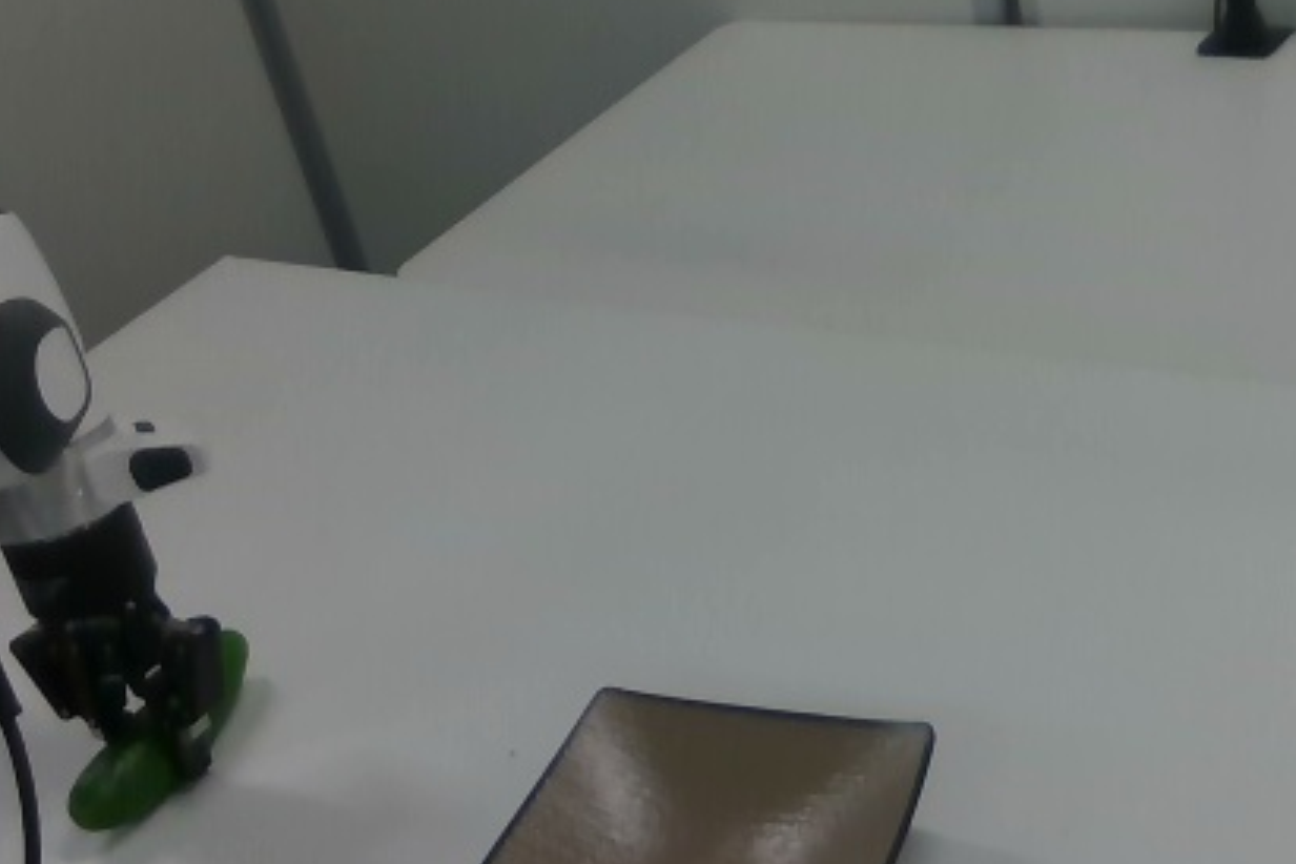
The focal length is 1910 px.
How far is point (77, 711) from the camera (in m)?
1.17
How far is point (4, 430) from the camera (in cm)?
95.8
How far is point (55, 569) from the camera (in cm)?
108.5
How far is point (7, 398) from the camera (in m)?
0.96
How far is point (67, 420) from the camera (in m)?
1.00
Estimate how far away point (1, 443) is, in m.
0.96
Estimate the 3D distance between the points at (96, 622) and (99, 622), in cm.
0.2
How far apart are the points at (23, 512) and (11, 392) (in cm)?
12.7
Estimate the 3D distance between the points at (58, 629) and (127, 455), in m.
0.13
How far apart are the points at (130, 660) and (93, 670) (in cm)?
3.8
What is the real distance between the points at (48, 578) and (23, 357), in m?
0.17
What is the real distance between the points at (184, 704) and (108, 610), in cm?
7.3
